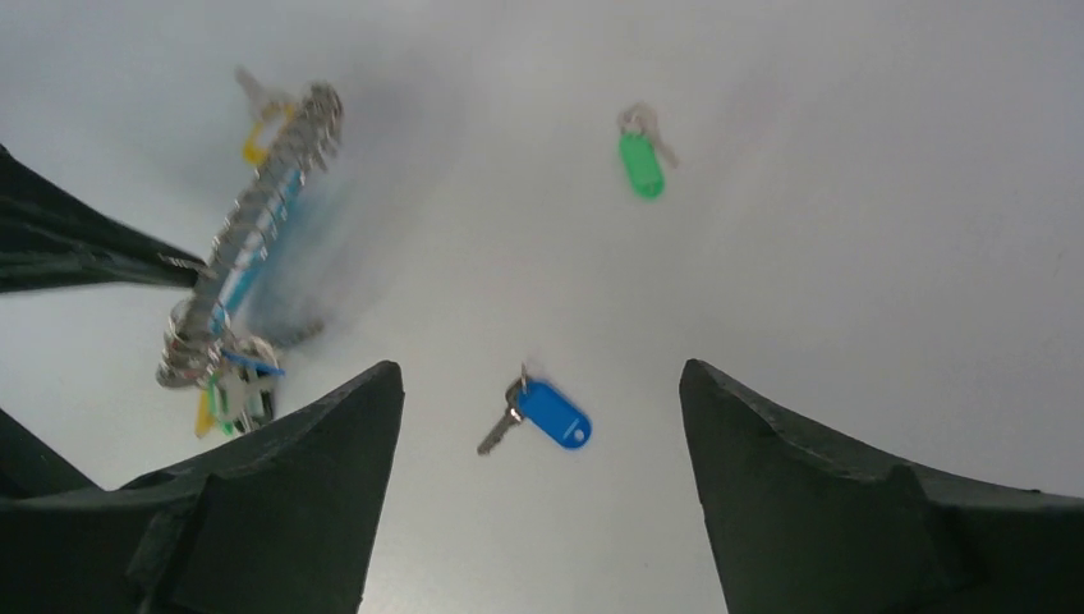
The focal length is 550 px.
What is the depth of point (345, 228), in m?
0.355
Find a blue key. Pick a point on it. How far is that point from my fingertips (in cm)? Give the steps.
Where the fingertips would meet: pixel (539, 370), depth ~ 14.9 cm
Blue key: pixel (543, 406), depth ~ 32.0 cm
Forward = object depth - fingertip depth = 32.0 - 14.9 = 17.1 cm
Right of the fingertips ~ 0.0 cm
Down from the fingertips ~ 4.0 cm
Distance = sqrt(forward**2 + right**2 + down**2) = sqrt(17.1**2 + 0.0**2 + 4.0**2) = 17.6 cm
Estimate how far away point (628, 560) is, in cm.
30.2
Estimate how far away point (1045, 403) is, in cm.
32.1
